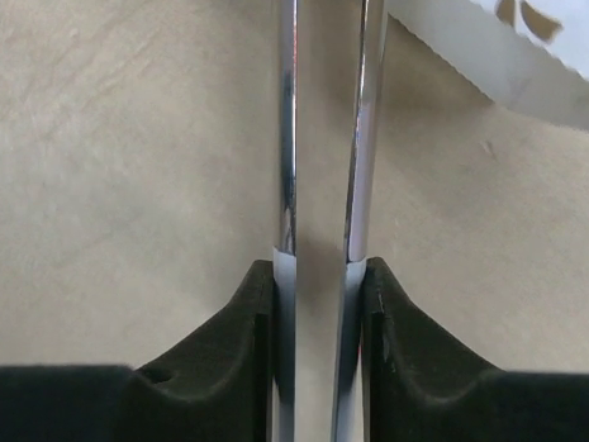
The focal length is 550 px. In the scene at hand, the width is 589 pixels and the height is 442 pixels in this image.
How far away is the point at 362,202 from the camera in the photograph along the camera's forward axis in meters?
0.157

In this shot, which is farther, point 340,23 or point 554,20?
point 340,23

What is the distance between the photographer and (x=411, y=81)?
148mm

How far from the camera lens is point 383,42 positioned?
14.4 cm

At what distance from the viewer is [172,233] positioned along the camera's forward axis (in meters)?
0.160

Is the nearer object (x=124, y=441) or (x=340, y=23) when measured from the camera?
(x=124, y=441)

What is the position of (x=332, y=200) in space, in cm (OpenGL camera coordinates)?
(1.1, 0.6, -15.8)

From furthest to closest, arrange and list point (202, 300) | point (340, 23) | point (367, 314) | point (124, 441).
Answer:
point (202, 300) → point (340, 23) → point (367, 314) → point (124, 441)

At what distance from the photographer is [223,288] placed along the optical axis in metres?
0.165

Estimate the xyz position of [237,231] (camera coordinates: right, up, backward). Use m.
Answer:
(-0.016, -0.003, -0.160)

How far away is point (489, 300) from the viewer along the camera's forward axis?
16.7 cm

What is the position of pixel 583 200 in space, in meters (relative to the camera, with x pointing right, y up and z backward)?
(0.086, 0.006, -0.158)

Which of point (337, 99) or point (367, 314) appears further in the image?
point (337, 99)

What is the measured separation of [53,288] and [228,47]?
87mm

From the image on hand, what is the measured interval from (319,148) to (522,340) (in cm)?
8.9

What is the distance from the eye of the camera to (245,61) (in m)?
0.147

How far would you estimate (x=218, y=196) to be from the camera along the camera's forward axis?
0.157 m

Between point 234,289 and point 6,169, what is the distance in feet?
0.235

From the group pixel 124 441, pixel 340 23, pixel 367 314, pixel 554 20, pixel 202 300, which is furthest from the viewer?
pixel 202 300

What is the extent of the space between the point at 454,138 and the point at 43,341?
13.6cm

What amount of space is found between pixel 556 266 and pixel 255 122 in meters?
0.101

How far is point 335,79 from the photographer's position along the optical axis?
0.484 feet

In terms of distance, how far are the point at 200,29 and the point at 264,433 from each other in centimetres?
10.1
